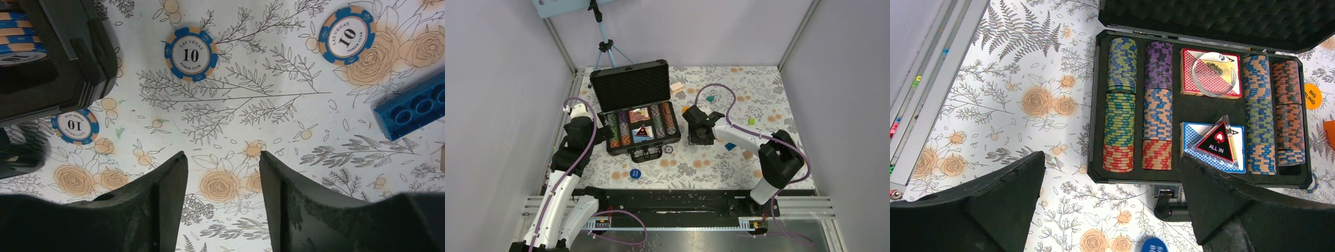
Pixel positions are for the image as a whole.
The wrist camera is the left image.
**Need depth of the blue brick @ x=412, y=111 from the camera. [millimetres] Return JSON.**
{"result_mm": 183}

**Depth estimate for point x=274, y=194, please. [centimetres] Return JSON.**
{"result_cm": 11}

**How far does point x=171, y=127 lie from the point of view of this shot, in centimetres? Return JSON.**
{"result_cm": 20}

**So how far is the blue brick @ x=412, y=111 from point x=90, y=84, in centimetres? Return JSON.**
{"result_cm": 24}

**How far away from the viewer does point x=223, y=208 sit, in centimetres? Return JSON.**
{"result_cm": 24}

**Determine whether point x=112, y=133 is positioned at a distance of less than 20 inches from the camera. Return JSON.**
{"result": true}

